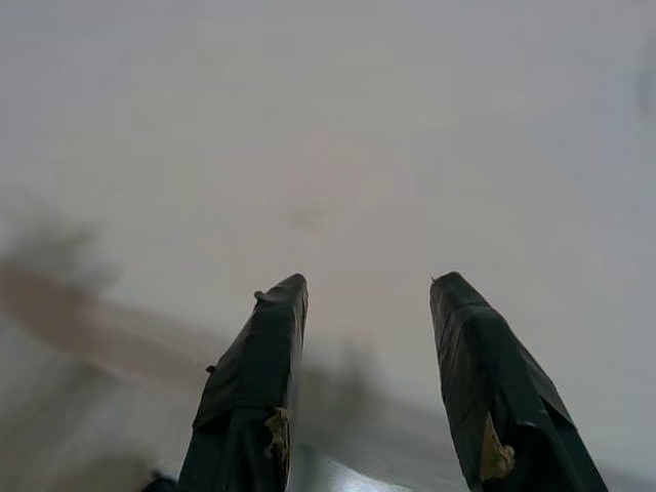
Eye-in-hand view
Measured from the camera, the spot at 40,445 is 31.5 in away.
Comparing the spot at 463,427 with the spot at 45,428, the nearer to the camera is the spot at 463,427.
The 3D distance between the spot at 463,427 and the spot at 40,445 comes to 39.1 in.
